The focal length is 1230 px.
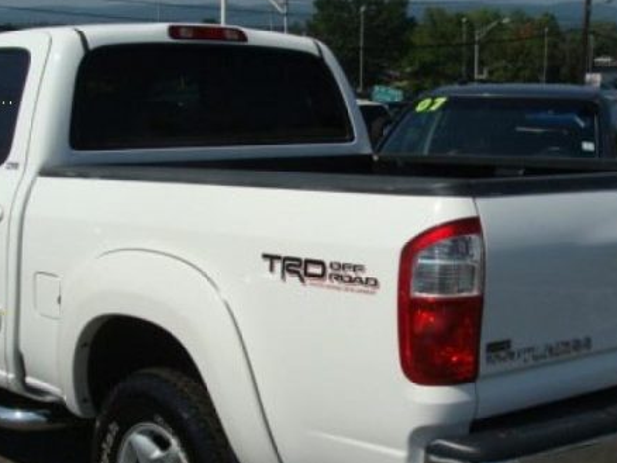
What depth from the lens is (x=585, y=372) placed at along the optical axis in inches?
145

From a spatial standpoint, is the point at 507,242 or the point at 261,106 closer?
the point at 507,242

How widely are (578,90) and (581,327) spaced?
661cm

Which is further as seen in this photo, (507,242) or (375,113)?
(375,113)

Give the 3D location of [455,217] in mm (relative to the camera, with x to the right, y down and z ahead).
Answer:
(390, -37, 3275)

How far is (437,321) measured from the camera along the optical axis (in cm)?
329

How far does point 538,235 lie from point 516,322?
10.0 inches

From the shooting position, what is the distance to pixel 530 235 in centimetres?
345

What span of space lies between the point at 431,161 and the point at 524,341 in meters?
2.54

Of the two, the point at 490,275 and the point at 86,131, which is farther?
the point at 86,131

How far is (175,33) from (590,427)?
8.73 ft

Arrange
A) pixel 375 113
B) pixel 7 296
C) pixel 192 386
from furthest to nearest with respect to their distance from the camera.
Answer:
pixel 375 113, pixel 7 296, pixel 192 386

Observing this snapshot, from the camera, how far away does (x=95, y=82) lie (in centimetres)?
501

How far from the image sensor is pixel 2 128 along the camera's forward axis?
5.01 meters

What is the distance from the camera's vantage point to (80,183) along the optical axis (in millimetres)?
4447

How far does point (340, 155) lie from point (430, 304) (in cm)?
260

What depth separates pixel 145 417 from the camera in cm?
412

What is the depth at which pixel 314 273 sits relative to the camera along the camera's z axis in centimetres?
347

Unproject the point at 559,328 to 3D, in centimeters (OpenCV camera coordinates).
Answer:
(73, 28, 358)

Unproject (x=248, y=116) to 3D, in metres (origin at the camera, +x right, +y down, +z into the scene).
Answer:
(-0.27, -0.52, 5.52)

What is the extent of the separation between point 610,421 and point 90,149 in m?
2.38

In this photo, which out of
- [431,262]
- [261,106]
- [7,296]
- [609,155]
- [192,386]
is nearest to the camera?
[431,262]

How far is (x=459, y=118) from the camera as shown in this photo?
10.0m
